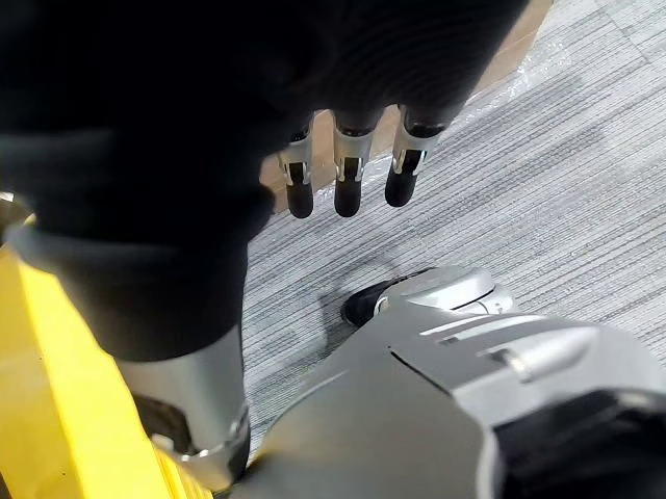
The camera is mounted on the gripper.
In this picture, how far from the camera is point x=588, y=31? 20.3 in
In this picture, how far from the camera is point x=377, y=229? 21.7 in
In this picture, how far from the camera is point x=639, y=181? 18.9 in
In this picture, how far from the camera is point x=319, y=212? 22.9 in
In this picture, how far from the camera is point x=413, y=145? 5.3 in
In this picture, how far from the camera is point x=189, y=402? 2.6 in
